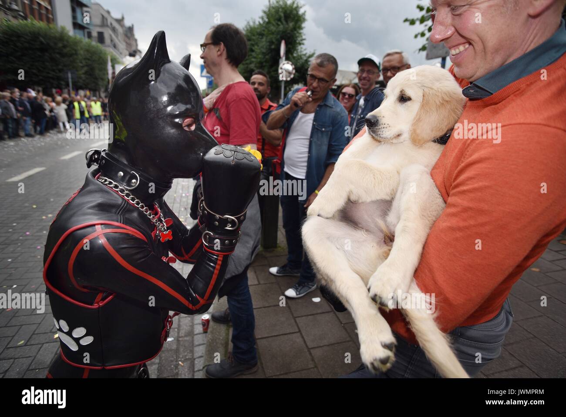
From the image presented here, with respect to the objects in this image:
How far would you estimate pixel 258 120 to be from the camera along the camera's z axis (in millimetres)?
3031

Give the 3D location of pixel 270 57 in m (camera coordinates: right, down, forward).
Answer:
(-1.22, -14.85, 29.67)

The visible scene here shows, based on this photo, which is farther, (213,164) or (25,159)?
(25,159)

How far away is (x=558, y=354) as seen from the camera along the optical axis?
3.23 metres

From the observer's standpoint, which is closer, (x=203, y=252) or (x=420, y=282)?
(x=420, y=282)

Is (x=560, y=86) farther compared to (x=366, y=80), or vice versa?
(x=366, y=80)

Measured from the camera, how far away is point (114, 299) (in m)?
1.50

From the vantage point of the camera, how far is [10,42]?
18422mm

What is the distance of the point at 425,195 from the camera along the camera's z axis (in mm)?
1303

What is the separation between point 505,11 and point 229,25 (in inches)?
100

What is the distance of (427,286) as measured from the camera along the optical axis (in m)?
1.10

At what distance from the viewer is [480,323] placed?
4.41ft

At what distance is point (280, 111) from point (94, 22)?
82.3 m

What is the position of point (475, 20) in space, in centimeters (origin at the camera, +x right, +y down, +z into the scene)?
(70, -68, 110)

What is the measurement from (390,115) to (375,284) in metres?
0.92

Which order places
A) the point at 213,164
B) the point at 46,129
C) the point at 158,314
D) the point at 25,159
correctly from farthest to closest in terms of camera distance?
the point at 46,129 > the point at 25,159 > the point at 158,314 > the point at 213,164

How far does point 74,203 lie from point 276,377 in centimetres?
232

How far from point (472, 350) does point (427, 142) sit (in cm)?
99

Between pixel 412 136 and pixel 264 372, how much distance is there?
8.25ft

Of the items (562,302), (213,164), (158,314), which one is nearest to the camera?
(213,164)

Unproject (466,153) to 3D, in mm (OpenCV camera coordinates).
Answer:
(680, -205, 1118)

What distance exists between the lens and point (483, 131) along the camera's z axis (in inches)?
42.1

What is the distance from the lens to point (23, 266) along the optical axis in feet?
14.9
